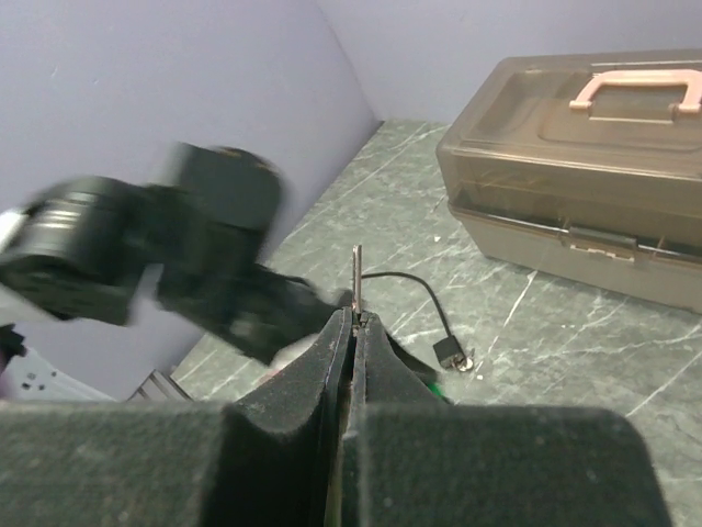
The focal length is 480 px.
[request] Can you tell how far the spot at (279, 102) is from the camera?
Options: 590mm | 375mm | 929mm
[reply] 929mm
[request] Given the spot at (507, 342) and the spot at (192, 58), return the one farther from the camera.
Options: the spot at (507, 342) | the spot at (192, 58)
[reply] the spot at (192, 58)
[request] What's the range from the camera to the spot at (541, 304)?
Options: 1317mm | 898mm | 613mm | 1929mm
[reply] 613mm
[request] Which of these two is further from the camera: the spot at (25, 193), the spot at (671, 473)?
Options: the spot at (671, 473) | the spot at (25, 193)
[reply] the spot at (25, 193)
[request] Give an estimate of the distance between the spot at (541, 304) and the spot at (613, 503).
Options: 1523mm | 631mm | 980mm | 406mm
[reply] 631mm
